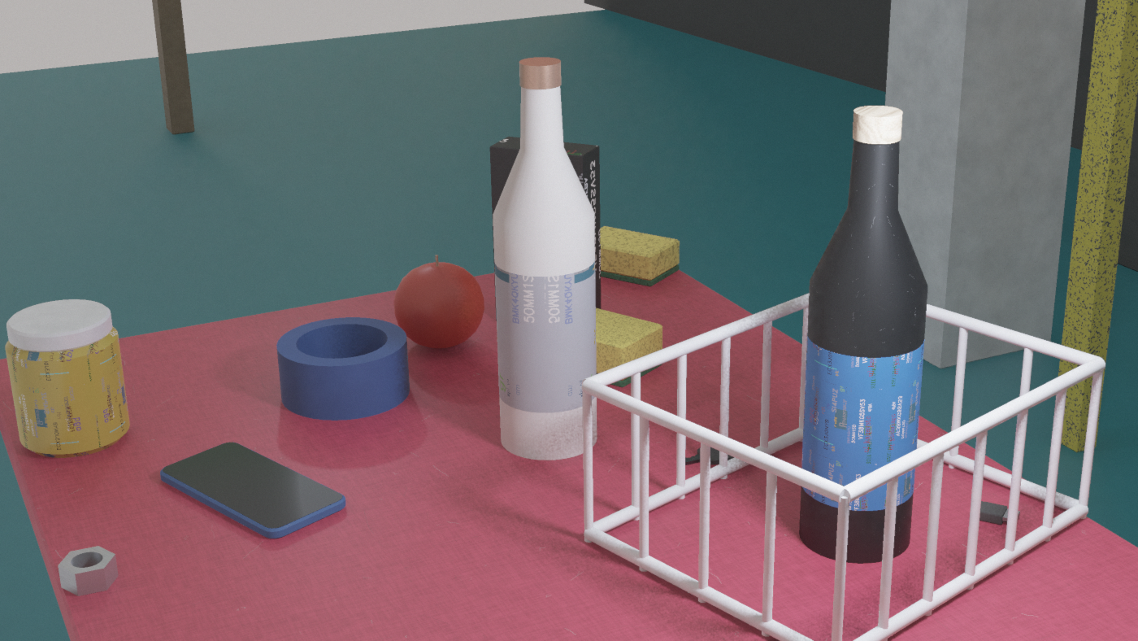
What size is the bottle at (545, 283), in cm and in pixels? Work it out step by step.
Real size ≈ 30.6 cm
Endpoints: (538, 57), (551, 459)
Size in the image = √((551 - 538)² + (459 - 57)²) = 402 px
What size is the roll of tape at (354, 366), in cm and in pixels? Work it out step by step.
Real size ≈ 10.5 cm
Endpoints: (280, 374), (407, 362)
Size in the image = √((407 - 280)² + (374 - 362)²) = 128 px
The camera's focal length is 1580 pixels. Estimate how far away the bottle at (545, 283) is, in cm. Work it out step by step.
Distance = focal length × real size / size in the image = 1580 × 30.6 / 402 = 120.3 cm
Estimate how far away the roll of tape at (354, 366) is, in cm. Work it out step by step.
Distance = focal length × real size / size in the image = 1580 × 10.5 / 128 = 129.6 cm
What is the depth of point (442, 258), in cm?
350.0
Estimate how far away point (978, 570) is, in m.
1.028
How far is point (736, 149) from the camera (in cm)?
429.9
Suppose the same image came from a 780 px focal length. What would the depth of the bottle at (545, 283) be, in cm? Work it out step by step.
Distance = focal length × real size / size in the image = 780 × 30.6 / 402 = 59.4 cm
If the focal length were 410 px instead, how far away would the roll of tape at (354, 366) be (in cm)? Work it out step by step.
Distance = focal length × real size / size in the image = 410 × 10.5 / 128 = 33.6 cm
